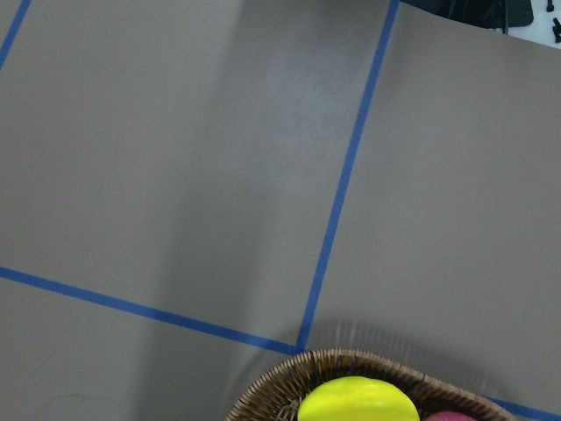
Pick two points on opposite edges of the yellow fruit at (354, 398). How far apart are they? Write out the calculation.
True size: about 9.1 cm
Endpoints: (305, 398), (408, 398)
Apparent size = 408 - 305 = 103 px
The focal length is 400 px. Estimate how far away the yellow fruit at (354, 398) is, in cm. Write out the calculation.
Distance from the camera = focal length * true size / apparent size = 400 * 9.1 / 103 = 35.3 cm
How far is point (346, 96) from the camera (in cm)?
44.9
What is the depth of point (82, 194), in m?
0.426
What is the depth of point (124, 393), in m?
0.399
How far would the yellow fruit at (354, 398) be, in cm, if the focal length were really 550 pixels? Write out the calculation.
Distance from the camera = focal length * true size / apparent size = 550 * 9.1 / 103 = 48.6 cm
